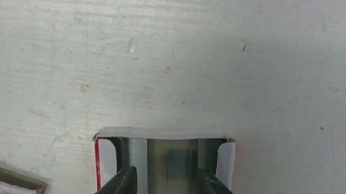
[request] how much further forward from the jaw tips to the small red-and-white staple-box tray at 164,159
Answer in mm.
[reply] About 16 millimeters.
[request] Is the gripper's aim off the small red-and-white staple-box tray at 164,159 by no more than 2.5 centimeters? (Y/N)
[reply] Y
